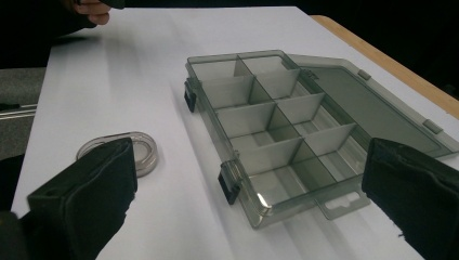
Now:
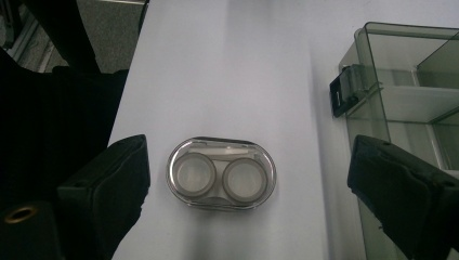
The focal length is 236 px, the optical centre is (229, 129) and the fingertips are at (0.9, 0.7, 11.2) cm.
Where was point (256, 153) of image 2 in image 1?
[140, 137]
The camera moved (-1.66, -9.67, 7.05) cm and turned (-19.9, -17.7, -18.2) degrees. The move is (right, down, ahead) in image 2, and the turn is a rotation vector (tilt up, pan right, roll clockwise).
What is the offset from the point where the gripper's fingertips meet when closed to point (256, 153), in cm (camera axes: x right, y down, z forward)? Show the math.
In image 1: (140, 137)
Lens distortion: small
Without the rotation = (140, 137) rotated by (19.9, 17.7, 18.2) degrees = (228, 38)
Disparity in y = 38 - 153 = -115 px
Pixels from centre = 38 - 129 = -91 px
Depth = (focal length * move down - pixels from centre * move ahead) / disparity = (236 * (-9.67) - (-91) * 7.05) / (-115) = (-2282.12 - (-641.55)) / (-115) = -1640.57 / (-115) = 14.3 cm
Right of the camera = (x - centre x) * depth / focal length = (256 - 229) * 14.3 / 236 = 1.6 cm
Down from the camera = (y - centre y) * depth / focal length = (153 - 129) * 14.3 / 236 = 1.5 cm
Offset = (right, down, depth) - fingertips = (1.6, 1.5, 14.3) - (0.9, 0.7, 11.2) = (0.7, 0.8, 3.1) cm
Would closing now pinch that exact spot? no
